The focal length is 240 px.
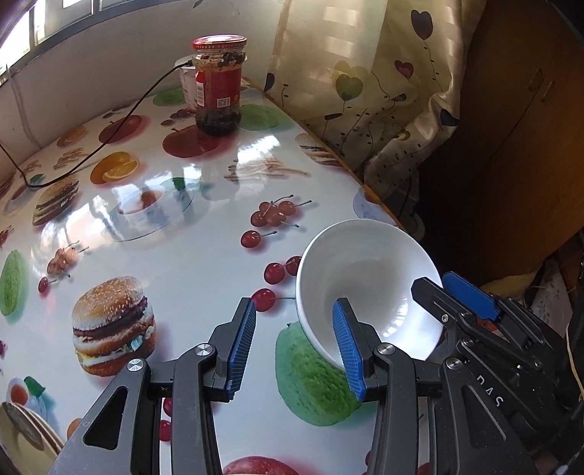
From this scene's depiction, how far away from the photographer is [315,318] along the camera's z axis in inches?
5.27

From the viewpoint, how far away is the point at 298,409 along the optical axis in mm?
141

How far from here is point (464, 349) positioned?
0.252 feet

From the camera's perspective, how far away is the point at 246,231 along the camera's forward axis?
8.47 inches

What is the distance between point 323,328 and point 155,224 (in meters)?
0.181

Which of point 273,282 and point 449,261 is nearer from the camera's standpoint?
point 273,282

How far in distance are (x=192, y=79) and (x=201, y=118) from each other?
0.237ft

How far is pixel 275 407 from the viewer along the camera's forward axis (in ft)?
0.458

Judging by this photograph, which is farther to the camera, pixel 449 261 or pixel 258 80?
pixel 449 261

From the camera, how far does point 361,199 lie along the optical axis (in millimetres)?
258

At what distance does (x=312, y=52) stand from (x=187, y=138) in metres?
0.264

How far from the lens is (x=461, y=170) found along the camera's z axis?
63.9cm

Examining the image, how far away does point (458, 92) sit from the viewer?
0.927ft

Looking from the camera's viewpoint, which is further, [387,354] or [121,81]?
[121,81]

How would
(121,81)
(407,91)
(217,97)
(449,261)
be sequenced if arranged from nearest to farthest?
1. (217,97)
2. (121,81)
3. (407,91)
4. (449,261)

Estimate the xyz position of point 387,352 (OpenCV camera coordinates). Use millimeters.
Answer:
(34, 40, 71)

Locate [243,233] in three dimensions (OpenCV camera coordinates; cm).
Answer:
(-4.5, -0.3, 21.4)

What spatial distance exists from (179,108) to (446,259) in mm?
1024

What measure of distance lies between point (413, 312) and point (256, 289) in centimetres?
12.4

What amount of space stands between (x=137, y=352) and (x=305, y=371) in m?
0.134

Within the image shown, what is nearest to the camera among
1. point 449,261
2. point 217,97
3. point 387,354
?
point 387,354

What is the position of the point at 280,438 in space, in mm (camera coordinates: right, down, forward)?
(-9, 148, 126)

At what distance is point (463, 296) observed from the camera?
0.146 metres
